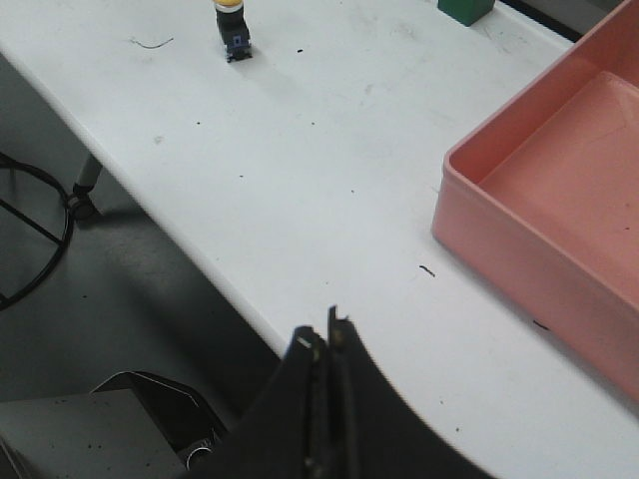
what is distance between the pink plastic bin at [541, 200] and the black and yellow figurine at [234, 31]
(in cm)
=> The distance is about 34.7 centimeters.
